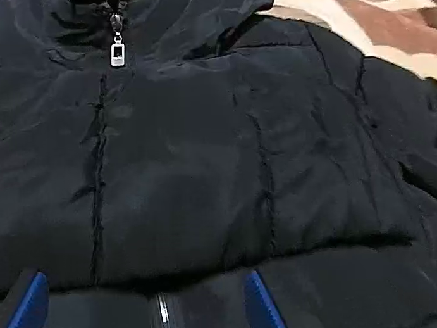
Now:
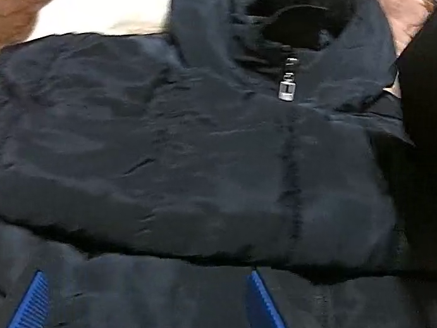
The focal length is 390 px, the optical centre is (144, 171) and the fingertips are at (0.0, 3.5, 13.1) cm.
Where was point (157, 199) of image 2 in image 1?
out of view
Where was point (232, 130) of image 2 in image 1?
[18, 130]
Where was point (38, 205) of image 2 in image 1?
out of view
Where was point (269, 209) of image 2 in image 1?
[54, 218]
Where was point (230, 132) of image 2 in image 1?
[15, 133]
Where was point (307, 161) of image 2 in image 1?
[117, 141]
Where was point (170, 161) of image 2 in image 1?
out of view
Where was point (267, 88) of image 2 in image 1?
[94, 59]
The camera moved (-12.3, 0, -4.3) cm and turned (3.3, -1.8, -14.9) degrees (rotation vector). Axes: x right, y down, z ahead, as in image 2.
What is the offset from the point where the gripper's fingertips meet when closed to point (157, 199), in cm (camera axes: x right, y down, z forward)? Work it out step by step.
Match in image 1: out of view, so can't triangulate
Estimated depth ≈ 22.7 cm
Right of the camera = (x - centre x) · depth / focal length = (157 - 144) · 22.7 / 390 = 0.8 cm
Down from the camera = (y - centre y) · depth / focal length = (199 - 171) · 22.7 / 390 = 1.6 cm
From the fingertips = (right, down, depth) - fingertips = (0.8, 1.6, 22.7) - (0.0, 3.5, 13.1) = (0.8, -1.9, 9.6) cm
Between the fingers? no
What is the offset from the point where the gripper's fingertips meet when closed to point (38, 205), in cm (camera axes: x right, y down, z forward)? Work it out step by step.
Match in image 1: out of view, so can't triangulate
Estimated depth ≈ 21.8 cm
Right of the camera = (x - centre x) · depth / focal length = (38 - 144) · 21.8 / 390 = -5.9 cm
Down from the camera = (y - centre y) · depth / focal length = (205 - 171) · 21.8 / 390 = 1.9 cm
From the fingertips = (right, down, depth) - fingertips = (-5.9, 1.9, 21.8) - (0.0, 3.5, 13.1) = (-5.9, -1.6, 8.7) cm
Between the fingers? no
